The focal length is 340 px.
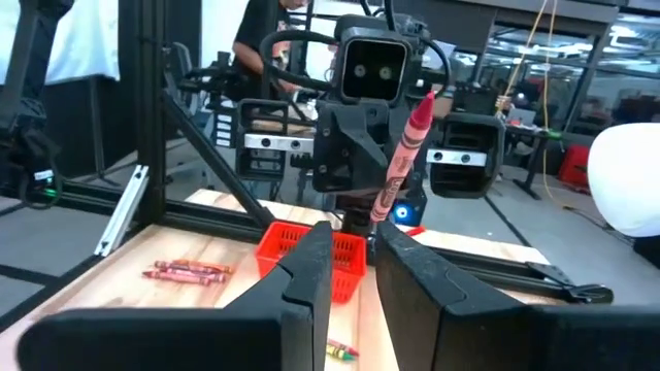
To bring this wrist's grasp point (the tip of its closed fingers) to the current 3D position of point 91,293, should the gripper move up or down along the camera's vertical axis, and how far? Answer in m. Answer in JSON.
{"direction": "down", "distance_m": 0.121}

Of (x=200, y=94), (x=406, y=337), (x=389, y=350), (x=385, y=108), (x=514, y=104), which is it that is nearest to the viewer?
(x=406, y=337)

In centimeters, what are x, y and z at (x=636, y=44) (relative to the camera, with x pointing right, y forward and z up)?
(380.0, 409.6, 168.6)

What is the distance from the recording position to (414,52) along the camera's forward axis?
9.24 inches

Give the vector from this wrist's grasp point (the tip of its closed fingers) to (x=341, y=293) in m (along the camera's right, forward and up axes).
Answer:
(0.009, 0.353, -0.134)

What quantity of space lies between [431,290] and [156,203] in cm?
60.3

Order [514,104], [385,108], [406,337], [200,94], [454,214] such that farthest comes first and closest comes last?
[514,104], [454,214], [200,94], [385,108], [406,337]

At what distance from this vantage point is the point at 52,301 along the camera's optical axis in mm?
394

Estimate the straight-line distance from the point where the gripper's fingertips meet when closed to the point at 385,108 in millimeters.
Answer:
139

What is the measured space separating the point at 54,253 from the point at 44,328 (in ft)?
7.339

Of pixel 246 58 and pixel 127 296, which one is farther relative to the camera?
pixel 246 58

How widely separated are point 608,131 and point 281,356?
48.3 cm

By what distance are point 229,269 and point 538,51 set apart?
4976 millimetres

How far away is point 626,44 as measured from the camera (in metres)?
4.113

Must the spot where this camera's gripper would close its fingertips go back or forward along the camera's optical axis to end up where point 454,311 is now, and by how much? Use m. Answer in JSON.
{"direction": "back", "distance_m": 0.051}

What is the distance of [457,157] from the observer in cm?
23.6

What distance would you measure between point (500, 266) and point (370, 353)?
34.6cm

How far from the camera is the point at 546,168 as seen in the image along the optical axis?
4.319 metres

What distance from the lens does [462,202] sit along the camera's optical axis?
3496mm

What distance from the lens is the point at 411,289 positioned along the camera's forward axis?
0.075 meters

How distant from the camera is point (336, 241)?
552mm

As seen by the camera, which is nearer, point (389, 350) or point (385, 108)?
point (385, 108)

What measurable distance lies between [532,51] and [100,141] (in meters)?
4.839

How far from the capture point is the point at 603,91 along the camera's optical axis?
4261mm

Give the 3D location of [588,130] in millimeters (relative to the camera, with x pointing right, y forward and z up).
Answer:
(3437, 4385, 682)

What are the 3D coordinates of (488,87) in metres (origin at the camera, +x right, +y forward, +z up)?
(1.847, 3.846, 1.094)

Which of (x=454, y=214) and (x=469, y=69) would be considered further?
(x=469, y=69)
